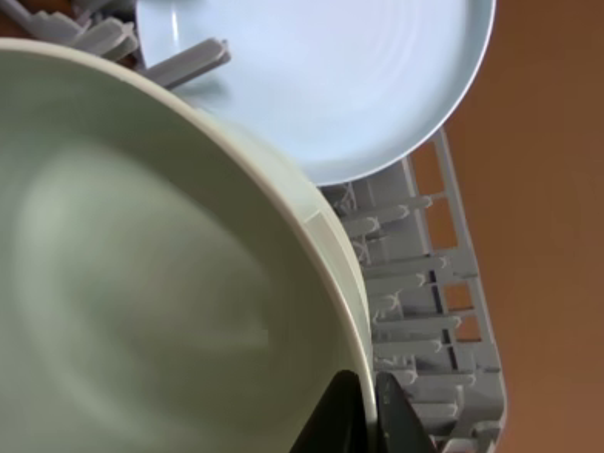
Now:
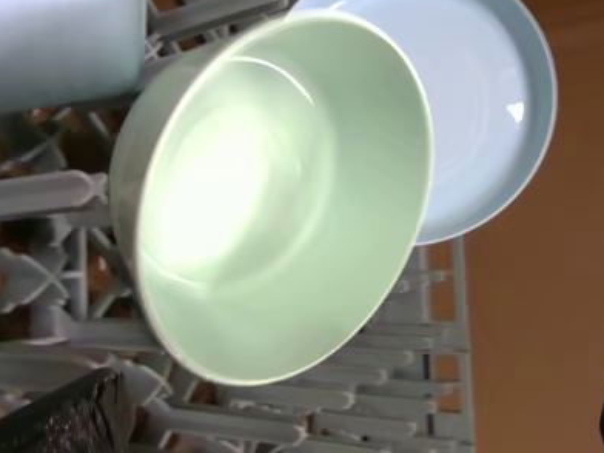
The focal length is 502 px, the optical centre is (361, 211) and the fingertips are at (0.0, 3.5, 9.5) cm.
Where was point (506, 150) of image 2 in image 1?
[448, 41]
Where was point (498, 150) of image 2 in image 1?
[439, 43]
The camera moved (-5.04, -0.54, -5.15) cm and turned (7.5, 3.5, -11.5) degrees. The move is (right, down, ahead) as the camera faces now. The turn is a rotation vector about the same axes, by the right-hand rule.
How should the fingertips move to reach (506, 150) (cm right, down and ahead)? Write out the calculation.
Same point in image 1: (448, 41)
Lens distortion: small
Corrected for the turn = (448, 41) rotated by (-7.5, -3.5, 11.5) degrees = (439, 129)
Disparity in x = 439 − 506 = -67 px
Pixels from centre = 439 − 361 = 78 px
Depth = (focal length × move right − pixels from centre × move ahead) / disparity = (502 × (-5.04) − 78 × (-5.15)) / (-67) = (-2530.08 − (-401.7)) / (-67) = -2128.38 / (-67) = 31.8 cm
Right of the camera = (x − centre x) × depth / focal length = (506 − 361) × 31.8 / 502 = 9.2 cm
Down from the camera = (y − centre y) × depth / focal length = (150 − 211) × 31.8 / 502 = -3.9 cm
Offset = (right, down, depth) − fingertips = (9.2, -3.9, 31.8) − (0.0, 3.5, 9.5) = (9.2, -7.4, 22.3) cm
Between the fingers? no
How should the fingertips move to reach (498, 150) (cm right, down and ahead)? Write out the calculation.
Same point in image 1: (439, 43)
Lens distortion: small
Corrected for the turn = (439, 43) rotated by (-7.5, -3.5, 11.5) degrees = (430, 129)
Disparity in x = 430 − 498 = -68 px
Pixels from centre = 430 − 361 = 69 px
Depth = (focal length × move right − pixels from centre × move ahead) / disparity = (502 × (-5.04) − 69 × (-5.15)) / (-68) = (-2530.08 − (-355.35)) / (-68) = -2174.73 / (-68) = 32.0 cm
Right of the camera = (x − centre x) × depth / focal length = (498 − 361) × 32.0 / 502 = 8.7 cm
Down from the camera = (y − centre y) × depth / focal length = (150 − 211) × 32.0 / 502 = -3.9 cm
Offset = (right, down, depth) − fingertips = (8.7, -3.9, 32.0) − (0.0, 3.5, 9.5) = (8.7, -7.4, 22.5) cm
Between the fingers? no
